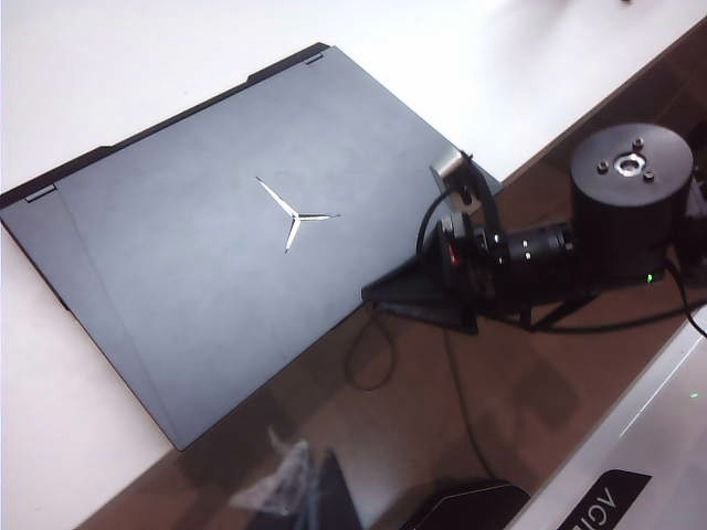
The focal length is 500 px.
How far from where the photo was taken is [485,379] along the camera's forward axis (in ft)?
3.987

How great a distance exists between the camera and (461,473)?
109.8 centimetres

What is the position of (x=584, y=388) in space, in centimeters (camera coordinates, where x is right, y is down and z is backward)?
(54.7, 30.1, -124.3)

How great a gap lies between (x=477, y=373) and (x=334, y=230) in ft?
2.921

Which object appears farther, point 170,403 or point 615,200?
point 170,403

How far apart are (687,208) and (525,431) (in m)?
1.006

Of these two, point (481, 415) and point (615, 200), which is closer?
point (615, 200)

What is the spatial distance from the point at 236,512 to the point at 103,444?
752 mm

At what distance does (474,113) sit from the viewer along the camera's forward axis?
565 millimetres

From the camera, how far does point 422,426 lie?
113.5 centimetres

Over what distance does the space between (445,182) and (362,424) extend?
0.832m

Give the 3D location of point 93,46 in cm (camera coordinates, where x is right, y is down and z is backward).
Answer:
(-28.8, -23.5, -53.9)

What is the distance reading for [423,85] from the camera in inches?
22.72

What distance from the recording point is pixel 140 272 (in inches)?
15.38

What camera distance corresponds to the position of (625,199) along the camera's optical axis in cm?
26.7

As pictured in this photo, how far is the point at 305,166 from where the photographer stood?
46.6 cm

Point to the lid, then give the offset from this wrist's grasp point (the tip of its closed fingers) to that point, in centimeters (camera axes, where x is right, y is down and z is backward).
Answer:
(222, 254), offset (-10.5, -4.8, -31.3)

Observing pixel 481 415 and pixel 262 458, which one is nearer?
pixel 262 458
